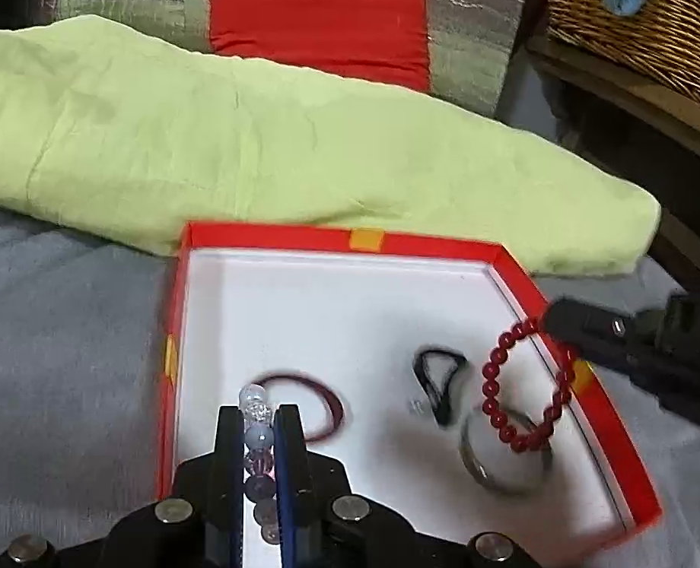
Query: Which has the larger depth value, the white floor at [404, 295] or pixel [179, 4]?
Result: pixel [179, 4]
Query: Which has the larger depth value, pixel [381, 138] or the green folded blanket at [176, 135]?
Result: pixel [381, 138]
Query: Which has the larger depth value, pixel [317, 498] or pixel [622, 306]?
Result: pixel [622, 306]
Query: Which has the larger depth value, pixel [487, 183] or pixel [377, 457]?
Result: pixel [487, 183]
Query: What is the true 3D distance from pixel [381, 138] to the green folded blanket at [176, 135] (inches)? A rough figure will do. Number only.
Result: 7
Query: What's the camera depth reading for pixel [373, 482] (inches)? A rough figure will do. Number only.
Result: 9
Query: Can you measure the white floor at [404, 295] to pixel [487, 183] (inches)? A rough figure will do. Number only.
Result: 6
